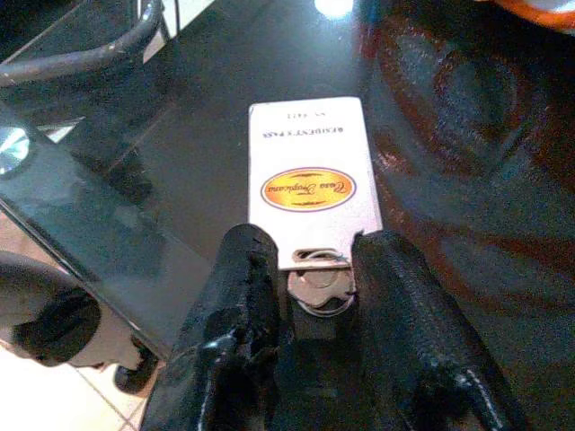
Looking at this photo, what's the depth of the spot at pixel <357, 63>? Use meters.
around 0.173 m
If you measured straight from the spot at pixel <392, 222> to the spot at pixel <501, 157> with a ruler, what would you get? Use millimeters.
around 57 mm
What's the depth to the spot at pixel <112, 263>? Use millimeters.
around 139 mm
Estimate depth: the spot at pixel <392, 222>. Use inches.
around 5.3 in
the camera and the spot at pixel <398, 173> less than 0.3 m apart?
yep
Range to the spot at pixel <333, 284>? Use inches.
around 4.3 in
